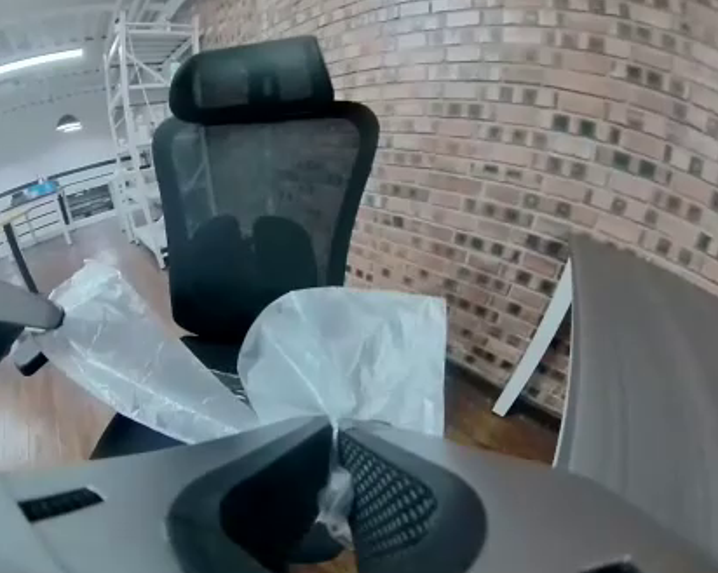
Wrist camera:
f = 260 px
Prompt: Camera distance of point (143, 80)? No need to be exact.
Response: 4ft

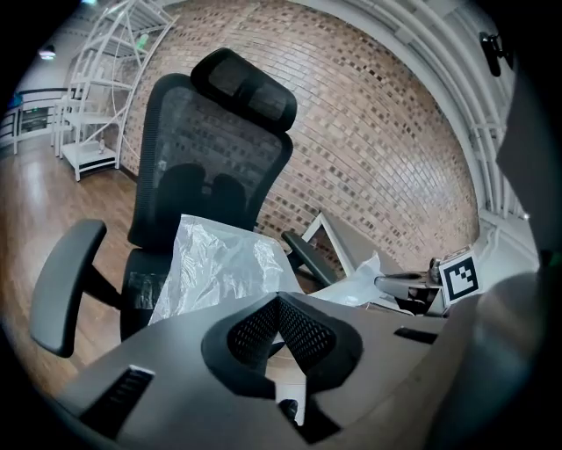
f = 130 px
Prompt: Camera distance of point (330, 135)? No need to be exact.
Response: 3ft

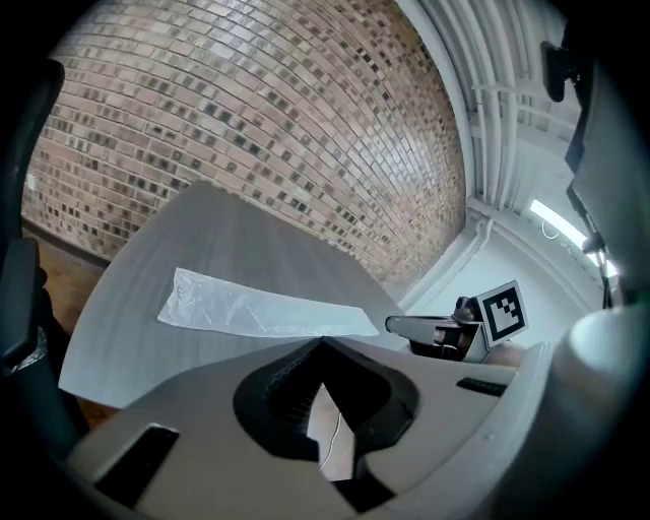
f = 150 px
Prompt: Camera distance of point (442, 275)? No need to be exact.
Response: 8ft

